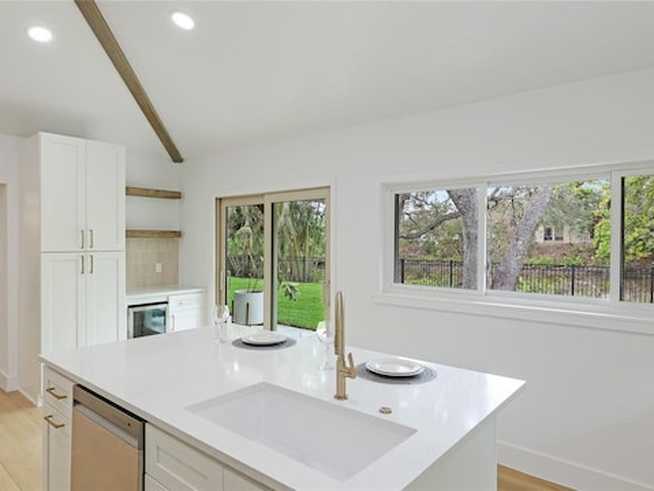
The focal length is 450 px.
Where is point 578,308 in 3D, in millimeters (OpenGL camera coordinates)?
(1480, -371, -2732)

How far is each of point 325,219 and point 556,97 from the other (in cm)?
191

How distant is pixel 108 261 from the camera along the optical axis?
4.00 meters

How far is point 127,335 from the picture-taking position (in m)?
4.18

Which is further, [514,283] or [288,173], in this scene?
[288,173]

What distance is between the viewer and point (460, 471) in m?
1.29

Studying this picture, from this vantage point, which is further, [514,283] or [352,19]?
[514,283]

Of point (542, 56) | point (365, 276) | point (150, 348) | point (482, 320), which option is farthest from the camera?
point (365, 276)

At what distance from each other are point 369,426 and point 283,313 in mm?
3020

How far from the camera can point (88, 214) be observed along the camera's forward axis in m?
3.86

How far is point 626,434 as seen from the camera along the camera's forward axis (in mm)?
2501

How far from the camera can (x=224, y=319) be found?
219 centimetres

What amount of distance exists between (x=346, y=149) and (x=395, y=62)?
0.95m

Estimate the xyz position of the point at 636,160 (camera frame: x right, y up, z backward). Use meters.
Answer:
(1.64, 0.45, -2.46)

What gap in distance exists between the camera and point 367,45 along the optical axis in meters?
2.74

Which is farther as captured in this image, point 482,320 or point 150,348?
point 482,320

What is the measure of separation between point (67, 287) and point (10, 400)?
1.11 meters

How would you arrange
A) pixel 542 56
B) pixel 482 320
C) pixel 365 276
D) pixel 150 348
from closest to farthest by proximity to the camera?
pixel 150 348 → pixel 542 56 → pixel 482 320 → pixel 365 276

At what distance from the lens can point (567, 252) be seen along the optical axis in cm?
286

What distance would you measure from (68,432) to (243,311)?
113 inches

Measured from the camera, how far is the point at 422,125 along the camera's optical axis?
3.22 meters

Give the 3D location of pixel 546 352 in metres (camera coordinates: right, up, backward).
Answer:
(1.31, -0.63, -2.75)

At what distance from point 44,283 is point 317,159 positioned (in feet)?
8.08
